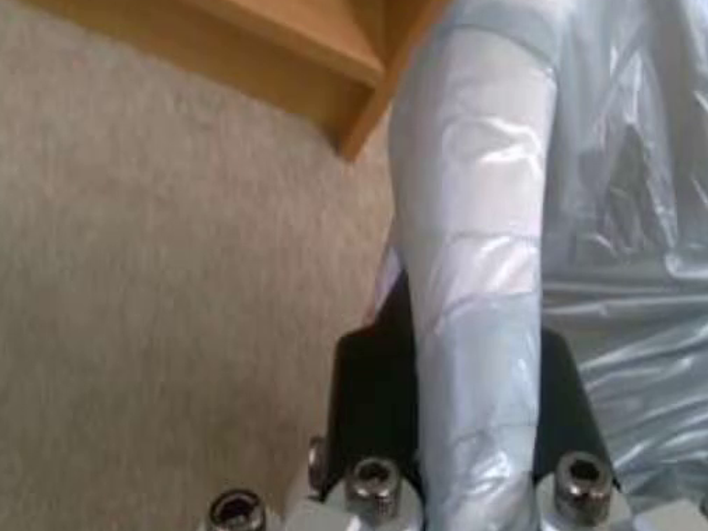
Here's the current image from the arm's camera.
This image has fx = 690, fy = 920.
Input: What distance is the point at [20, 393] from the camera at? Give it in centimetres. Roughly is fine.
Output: I'd say 33 centimetres.
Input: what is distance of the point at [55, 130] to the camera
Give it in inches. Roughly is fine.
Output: I'd say 15 inches.
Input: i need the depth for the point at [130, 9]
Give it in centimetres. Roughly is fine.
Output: Maybe 40 centimetres.
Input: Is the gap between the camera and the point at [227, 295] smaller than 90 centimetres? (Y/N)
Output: Y
